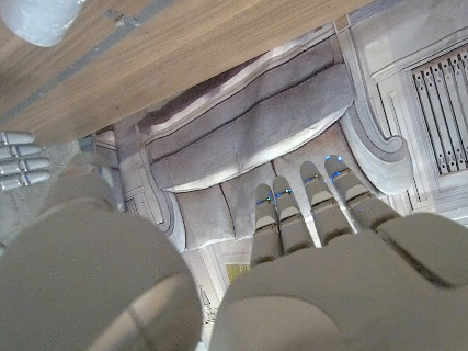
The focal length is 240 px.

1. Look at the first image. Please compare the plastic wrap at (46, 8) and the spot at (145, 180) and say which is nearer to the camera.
The plastic wrap at (46, 8)
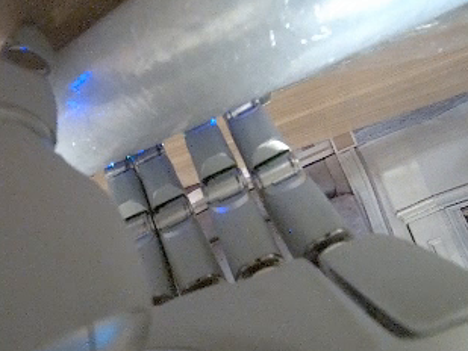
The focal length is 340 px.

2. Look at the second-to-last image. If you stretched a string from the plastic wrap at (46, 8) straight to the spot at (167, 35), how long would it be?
~6.6 in
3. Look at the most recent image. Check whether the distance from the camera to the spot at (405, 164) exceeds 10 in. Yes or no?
Yes
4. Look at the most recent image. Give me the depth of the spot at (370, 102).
~14.7 in
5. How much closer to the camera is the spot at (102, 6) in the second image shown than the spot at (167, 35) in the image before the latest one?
10.2 in
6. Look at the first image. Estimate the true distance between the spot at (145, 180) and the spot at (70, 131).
~8.4 in
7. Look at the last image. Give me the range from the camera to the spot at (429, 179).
~18.8 in
